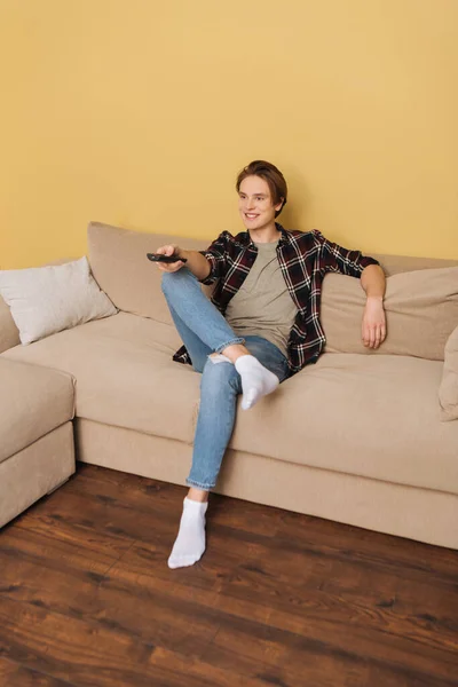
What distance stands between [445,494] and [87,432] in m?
1.22

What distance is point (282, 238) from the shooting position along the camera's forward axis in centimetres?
258

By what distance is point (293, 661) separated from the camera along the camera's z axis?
166 cm

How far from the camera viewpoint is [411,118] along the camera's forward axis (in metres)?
2.61

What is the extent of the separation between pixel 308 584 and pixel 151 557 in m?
0.46

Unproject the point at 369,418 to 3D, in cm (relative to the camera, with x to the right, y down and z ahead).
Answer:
(42, 22, 204)

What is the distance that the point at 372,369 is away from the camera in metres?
2.32

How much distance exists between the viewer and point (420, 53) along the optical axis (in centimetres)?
253

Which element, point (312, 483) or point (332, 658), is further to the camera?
point (312, 483)

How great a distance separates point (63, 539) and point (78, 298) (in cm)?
109

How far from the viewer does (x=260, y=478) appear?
2.21 m

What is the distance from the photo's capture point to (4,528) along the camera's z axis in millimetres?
2152

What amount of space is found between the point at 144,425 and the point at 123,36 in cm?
177

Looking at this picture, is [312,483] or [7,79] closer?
[312,483]

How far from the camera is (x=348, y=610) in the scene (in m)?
1.83

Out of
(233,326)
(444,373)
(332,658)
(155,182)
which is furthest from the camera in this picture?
(155,182)

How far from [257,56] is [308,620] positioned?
2.11 metres

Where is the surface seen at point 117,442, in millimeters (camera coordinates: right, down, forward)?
(-387, 344, 2391)

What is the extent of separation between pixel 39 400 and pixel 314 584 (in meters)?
1.03

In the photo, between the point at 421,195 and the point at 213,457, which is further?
the point at 421,195

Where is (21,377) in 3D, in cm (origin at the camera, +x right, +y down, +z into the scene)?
(-69, 11, 230)

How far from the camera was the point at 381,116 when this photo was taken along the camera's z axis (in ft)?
8.68

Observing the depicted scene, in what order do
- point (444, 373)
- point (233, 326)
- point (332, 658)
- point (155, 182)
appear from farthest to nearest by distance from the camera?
point (155, 182) → point (233, 326) → point (444, 373) → point (332, 658)
